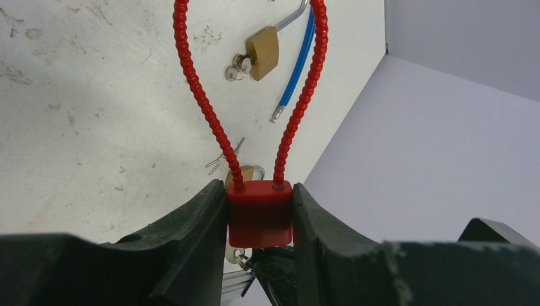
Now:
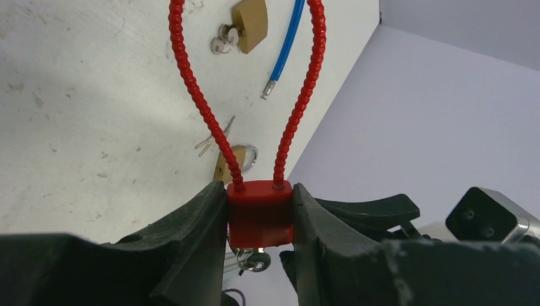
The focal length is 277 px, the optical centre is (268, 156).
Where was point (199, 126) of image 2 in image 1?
[211, 146]
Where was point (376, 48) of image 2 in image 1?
[382, 77]
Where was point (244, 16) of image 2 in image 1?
[257, 47]
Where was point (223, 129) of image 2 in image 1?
[233, 149]
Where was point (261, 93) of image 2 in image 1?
[270, 117]
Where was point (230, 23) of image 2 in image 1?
[244, 53]
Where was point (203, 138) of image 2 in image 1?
[214, 157]
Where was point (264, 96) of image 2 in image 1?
[273, 120]
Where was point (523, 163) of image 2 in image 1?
[530, 193]
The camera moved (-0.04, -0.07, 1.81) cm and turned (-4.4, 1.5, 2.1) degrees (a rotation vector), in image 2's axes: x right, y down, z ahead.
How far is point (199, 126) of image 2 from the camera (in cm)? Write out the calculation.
In image 1: (211, 146)
Lens distortion: small
With the camera's turn undone = (211, 146) rotated by (4.4, -1.5, -2.1) degrees = (202, 127)
Disparity in x = 202 - 199 = 3 px, too small to triangulate
Estimated depth ≈ 36.6 cm
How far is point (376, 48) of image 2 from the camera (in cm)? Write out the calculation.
In image 1: (382, 77)
Lens distortion: small
With the camera's turn undone = (382, 77) rotated by (4.4, -1.5, -2.1) degrees = (373, 50)
Disparity in x = 373 - 376 = -3 px, too small to triangulate
Estimated depth ≈ 77.9 cm
